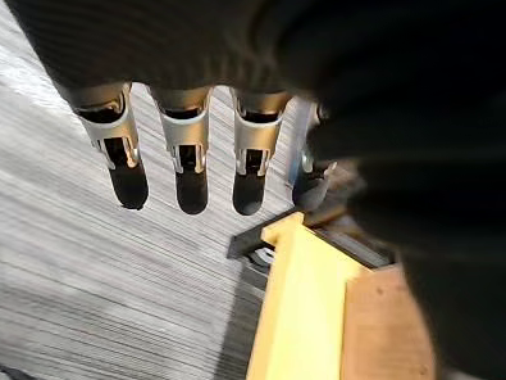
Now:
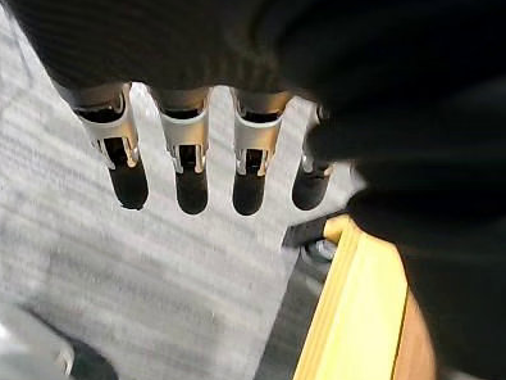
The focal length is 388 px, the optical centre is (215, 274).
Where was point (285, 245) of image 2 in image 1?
[228, 255]
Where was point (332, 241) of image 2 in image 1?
[272, 249]
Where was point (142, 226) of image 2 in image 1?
[82, 246]
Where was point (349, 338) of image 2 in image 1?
[296, 337]
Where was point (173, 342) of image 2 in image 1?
[123, 363]
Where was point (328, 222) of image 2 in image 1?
[266, 230]
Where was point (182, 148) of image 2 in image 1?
on the gripper
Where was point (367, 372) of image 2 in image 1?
[317, 369]
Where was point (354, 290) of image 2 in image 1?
[296, 291]
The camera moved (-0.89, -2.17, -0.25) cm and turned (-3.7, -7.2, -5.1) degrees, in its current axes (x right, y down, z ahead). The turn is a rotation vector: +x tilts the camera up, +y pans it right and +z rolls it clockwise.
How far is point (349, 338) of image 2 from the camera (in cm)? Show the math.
Match in image 1: (296, 337)
Lens distortion: small
Without the rotation = (296, 337) rotated by (3.7, 7.2, 5.1) degrees = (342, 323)
Disparity in y = 323 − 338 = -15 px
Pixels from centre = 323 − 274 = 49 px
Depth = (focal length × move down − pixels from centre × move ahead) / disparity = (388 × (-2.17) − 49 × (-0.25)) / (-15) = (-841.96 − (-12.25)) / (-15) = -829.71 / (-15) = 55.3 cm
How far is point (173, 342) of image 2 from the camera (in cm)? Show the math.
Match in image 1: (123, 363)
Lens distortion: small
Without the rotation = (123, 363) rotated by (3.7, 7.2, 5.1) degrees = (168, 329)
Disparity in y = 329 − 342 = -13 px
Pixels from centre = 329 − 274 = 55 px
Depth = (focal length × move down − pixels from centre × move ahead) / disparity = (388 × (-2.17) − 55 × (-0.25)) / (-13) = (-841.96 − (-13.75)) / (-13) = -828.21 / (-13) = 63.7 cm
